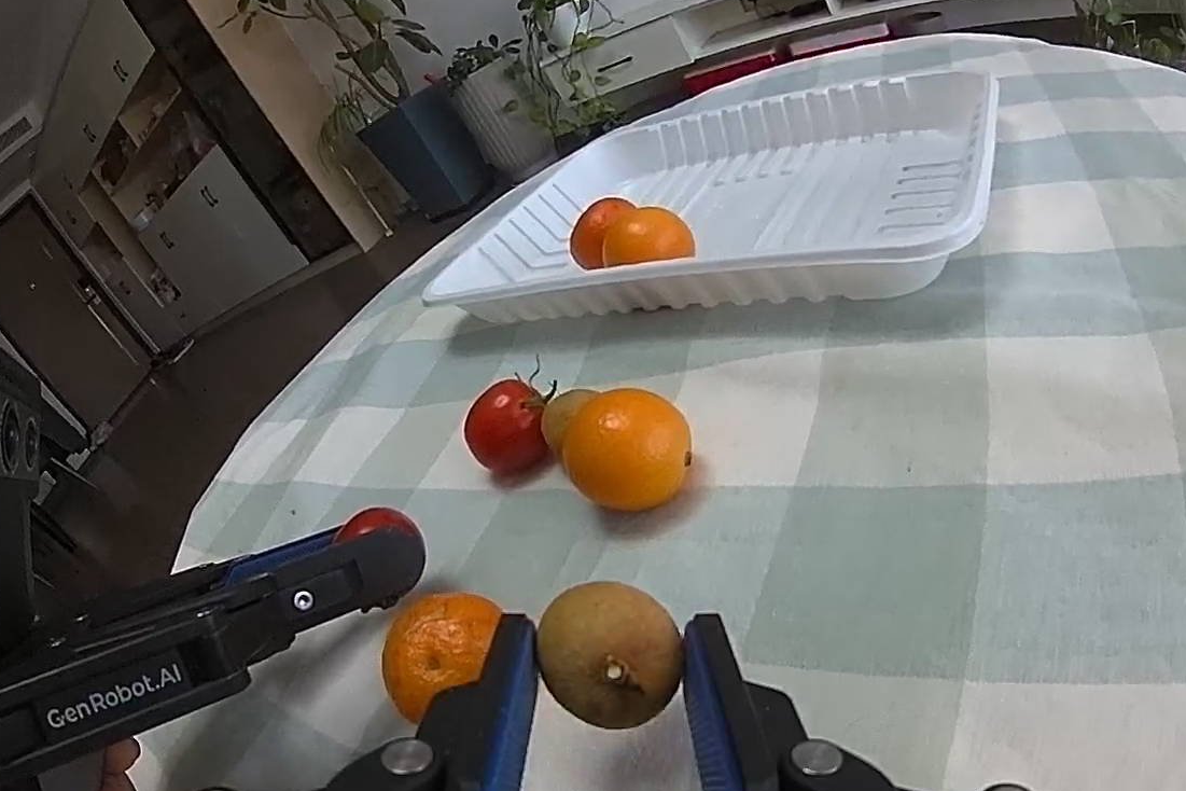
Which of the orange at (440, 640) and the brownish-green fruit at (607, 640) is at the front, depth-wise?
brownish-green fruit

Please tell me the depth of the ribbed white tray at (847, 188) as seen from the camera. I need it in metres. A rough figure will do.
0.27

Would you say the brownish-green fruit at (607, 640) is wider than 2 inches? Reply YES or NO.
NO

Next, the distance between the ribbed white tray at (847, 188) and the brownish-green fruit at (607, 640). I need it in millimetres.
256

